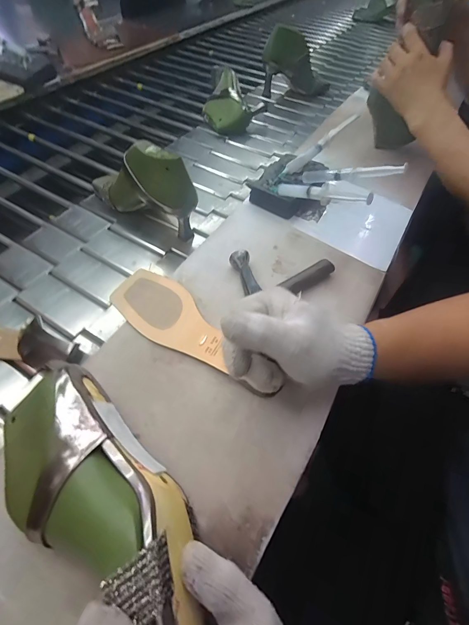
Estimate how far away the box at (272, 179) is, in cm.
52.5
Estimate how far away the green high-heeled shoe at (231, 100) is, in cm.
80.1
